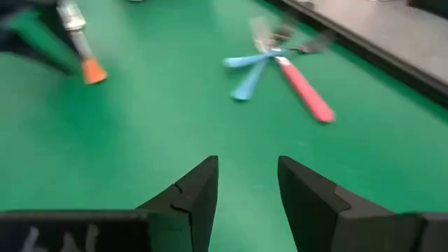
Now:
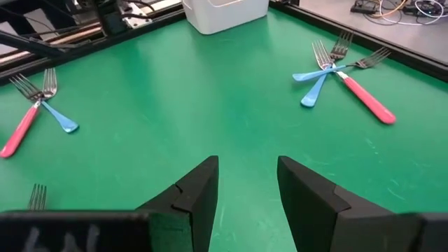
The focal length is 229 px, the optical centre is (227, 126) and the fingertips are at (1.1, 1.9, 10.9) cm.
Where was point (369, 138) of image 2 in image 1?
[304, 139]
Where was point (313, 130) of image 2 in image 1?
[244, 129]
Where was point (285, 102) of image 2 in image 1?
[218, 92]
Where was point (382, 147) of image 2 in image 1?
[316, 149]
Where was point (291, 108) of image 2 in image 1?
[223, 101]
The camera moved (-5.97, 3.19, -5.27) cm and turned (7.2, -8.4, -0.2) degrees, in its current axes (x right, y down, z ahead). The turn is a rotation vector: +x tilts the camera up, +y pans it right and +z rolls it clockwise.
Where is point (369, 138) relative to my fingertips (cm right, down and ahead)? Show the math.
Same point in image 1: (304, 139)
Lens distortion: small
Corrected for the turn = (304, 139) rotated by (-7.2, 8.4, 0.2) degrees = (345, 170)
Parallax in y = 170 − 138 = 32 px
Pixels from centre = 170 − 126 = 44 px
Depth = (focal length × move down − pixels from centre × move ahead) ÷ parallax = (229 × 3.19 − 44 × (-5.27)) ÷ 32 = (730.51 − (-231.88)) ÷ 32 = 962.39 ÷ 32 = 30.1 cm
Right of the camera = (x − centre x) × depth ÷ focal length = (369 − 227) × 30.1 ÷ 229 = 18.7 cm
Down from the camera = (y − centre y) × depth ÷ focal length = (138 − 126) × 30.1 ÷ 229 = 1.6 cm
From the fingertips = (right, down, depth) − fingertips = (18.7, 1.6, 30.1) − (1.1, 1.9, 10.9) = (17.6, -0.3, 19.2) cm
Is that point where the fingertips would close? no
